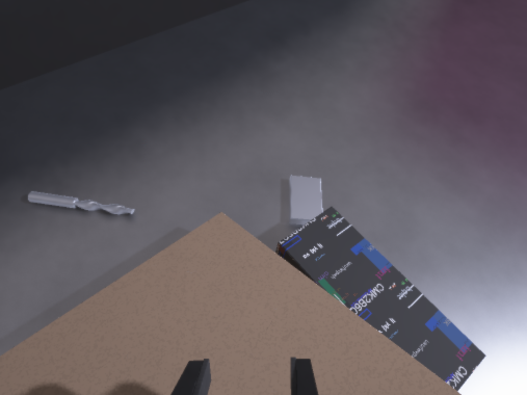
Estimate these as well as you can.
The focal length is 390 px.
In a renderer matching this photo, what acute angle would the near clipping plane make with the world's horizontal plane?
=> ~37°
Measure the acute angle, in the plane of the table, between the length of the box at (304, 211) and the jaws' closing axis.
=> ~89°
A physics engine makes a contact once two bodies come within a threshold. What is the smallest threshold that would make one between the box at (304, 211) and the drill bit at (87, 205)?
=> ~13.5 cm
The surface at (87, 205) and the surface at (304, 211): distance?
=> ~18.5 cm
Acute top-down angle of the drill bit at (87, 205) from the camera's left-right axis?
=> ~6°
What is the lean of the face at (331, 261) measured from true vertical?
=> ~90°
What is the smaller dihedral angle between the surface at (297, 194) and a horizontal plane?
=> ~0°
